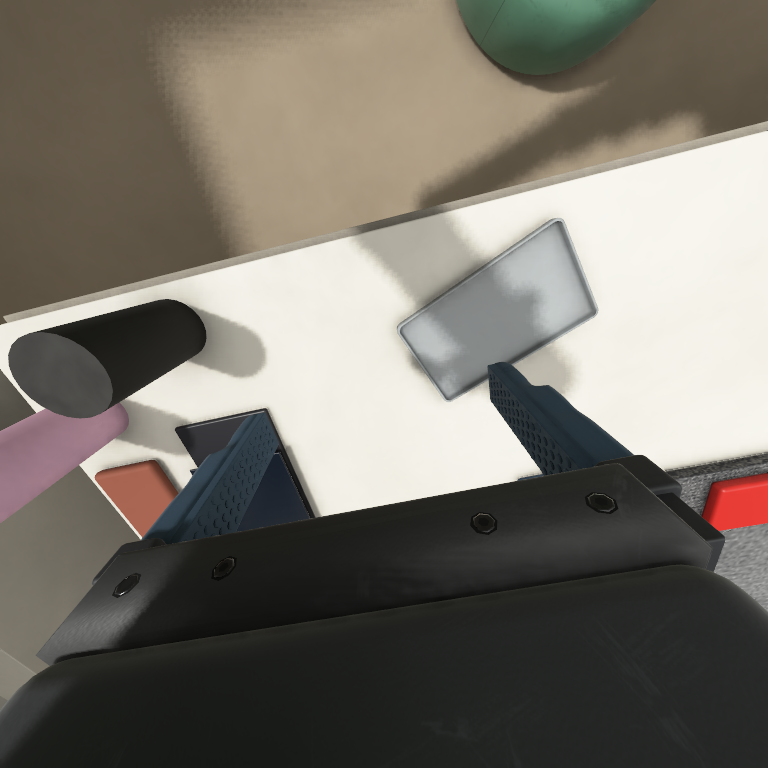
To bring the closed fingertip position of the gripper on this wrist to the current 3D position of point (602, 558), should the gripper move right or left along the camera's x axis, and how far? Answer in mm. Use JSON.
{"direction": "right", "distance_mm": 36}

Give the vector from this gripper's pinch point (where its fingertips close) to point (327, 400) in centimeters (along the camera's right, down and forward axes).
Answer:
(-7.1, 1.0, 24.3)

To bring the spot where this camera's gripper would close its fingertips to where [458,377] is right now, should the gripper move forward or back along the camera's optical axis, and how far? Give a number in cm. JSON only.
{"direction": "forward", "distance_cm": 23.0}

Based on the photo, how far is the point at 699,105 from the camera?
859 mm

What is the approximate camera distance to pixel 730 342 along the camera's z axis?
37.4 centimetres

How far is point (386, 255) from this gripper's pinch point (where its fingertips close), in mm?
227

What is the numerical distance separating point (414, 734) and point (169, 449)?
0.50 m

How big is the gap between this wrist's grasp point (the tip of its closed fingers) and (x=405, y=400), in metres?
0.25

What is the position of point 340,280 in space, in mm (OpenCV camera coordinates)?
(-48, -114, 334)

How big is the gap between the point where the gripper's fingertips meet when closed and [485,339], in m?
0.25

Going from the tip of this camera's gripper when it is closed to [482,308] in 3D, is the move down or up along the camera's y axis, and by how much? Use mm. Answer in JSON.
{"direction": "up", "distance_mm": 98}

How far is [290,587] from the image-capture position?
52 mm

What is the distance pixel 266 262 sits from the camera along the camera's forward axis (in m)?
0.32

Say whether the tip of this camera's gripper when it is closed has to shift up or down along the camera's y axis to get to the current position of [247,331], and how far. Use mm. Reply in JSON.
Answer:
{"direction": "up", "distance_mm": 73}

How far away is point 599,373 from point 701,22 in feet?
3.77

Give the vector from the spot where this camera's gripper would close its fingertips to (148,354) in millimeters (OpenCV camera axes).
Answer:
(-203, -37, 113)

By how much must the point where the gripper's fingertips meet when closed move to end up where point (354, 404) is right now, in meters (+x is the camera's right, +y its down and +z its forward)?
(-0.036, 0.016, 0.247)

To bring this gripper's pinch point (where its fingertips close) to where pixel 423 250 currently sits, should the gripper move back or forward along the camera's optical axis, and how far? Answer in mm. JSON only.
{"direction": "forward", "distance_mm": 170}

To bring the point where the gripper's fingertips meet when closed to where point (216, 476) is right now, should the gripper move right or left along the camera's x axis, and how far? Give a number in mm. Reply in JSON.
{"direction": "left", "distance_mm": 58}

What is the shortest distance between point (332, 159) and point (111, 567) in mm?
1089
